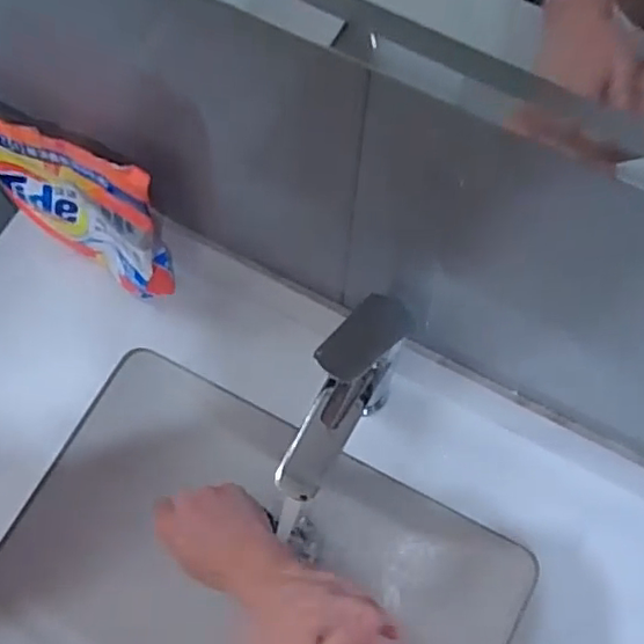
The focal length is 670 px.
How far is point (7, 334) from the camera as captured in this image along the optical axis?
2.126 feet

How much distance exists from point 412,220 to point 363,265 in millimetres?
60

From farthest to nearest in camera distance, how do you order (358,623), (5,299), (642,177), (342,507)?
1. (342,507)
2. (5,299)
3. (358,623)
4. (642,177)

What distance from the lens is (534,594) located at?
58.1cm

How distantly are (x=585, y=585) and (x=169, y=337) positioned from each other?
45.3 cm

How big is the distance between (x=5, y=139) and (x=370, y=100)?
296 mm

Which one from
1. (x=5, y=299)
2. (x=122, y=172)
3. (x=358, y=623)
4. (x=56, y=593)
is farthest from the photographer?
(x=5, y=299)

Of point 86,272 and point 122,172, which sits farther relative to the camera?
point 86,272

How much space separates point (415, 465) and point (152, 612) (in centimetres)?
28.5

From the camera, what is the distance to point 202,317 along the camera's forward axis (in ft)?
2.161

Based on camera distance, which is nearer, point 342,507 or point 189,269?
point 189,269

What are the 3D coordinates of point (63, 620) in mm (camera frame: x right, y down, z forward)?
(-236, 272, 581)

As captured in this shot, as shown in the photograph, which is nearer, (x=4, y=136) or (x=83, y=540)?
(x=4, y=136)

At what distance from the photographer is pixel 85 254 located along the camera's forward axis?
0.674 meters

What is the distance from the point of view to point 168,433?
0.646m

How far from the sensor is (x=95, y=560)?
1.989 feet

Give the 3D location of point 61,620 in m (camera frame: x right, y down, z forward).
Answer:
(-0.236, 0.271, 0.580)

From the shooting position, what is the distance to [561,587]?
584 millimetres

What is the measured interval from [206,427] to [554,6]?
477mm

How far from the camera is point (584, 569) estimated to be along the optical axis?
0.589m

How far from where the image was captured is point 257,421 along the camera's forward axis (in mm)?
652

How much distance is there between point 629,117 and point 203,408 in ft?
1.455

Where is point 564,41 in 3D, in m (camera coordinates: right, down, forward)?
(0.202, -0.228, 0.601)
